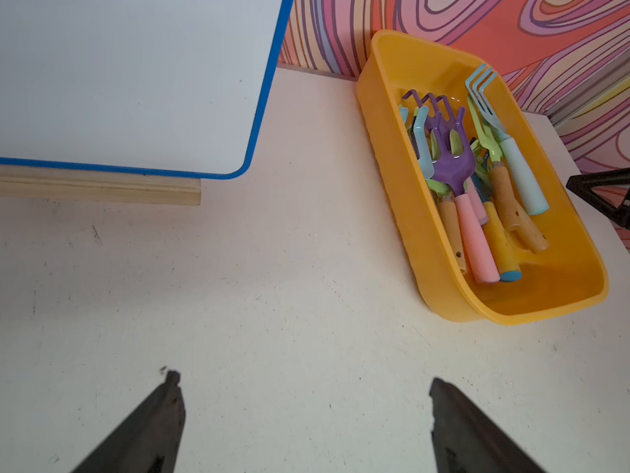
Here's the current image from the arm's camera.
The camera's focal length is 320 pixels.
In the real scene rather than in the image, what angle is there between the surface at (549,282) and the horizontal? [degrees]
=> 57 degrees
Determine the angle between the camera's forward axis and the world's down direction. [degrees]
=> 34 degrees
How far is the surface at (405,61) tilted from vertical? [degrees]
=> 5 degrees
